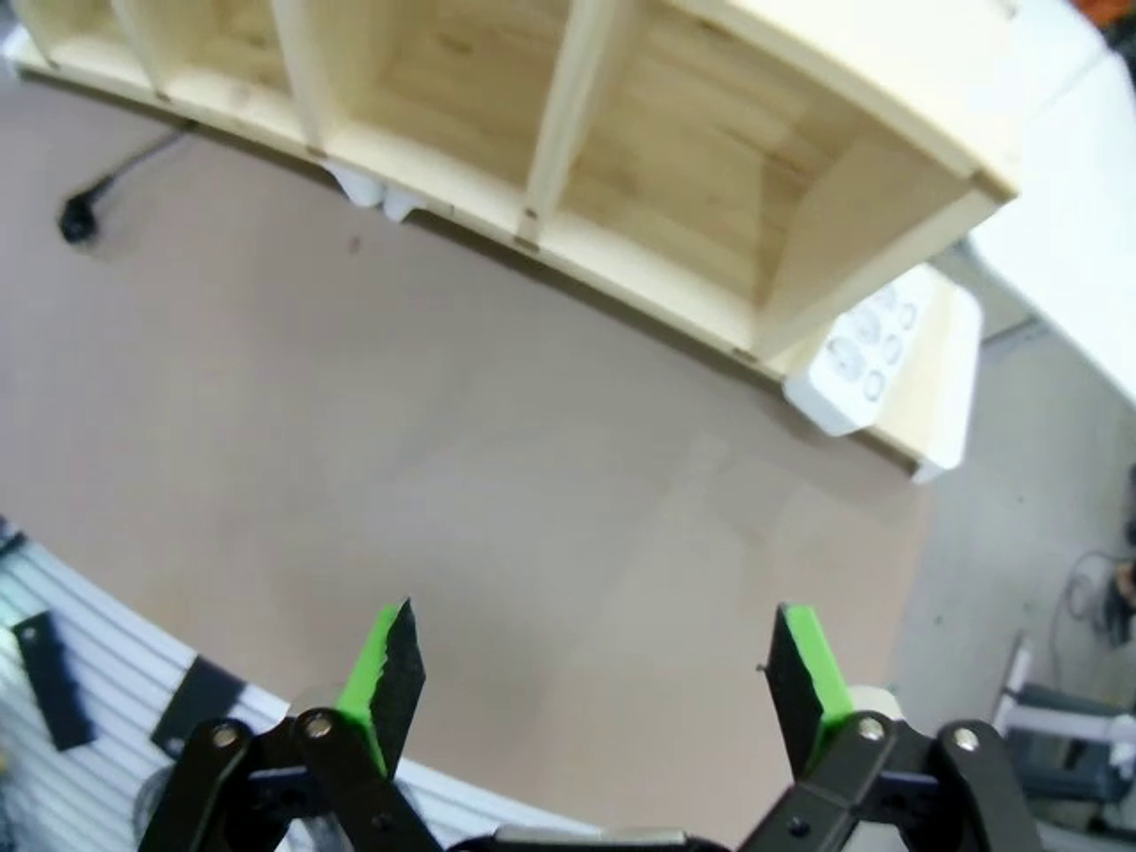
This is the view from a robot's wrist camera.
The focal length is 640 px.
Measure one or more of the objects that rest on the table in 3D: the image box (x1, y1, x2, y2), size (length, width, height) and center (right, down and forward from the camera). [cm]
1. black power plug: [57, 121, 197, 247], [15.7, 5.8, 4.3], [-41.6, -23.6, 46.6] cm

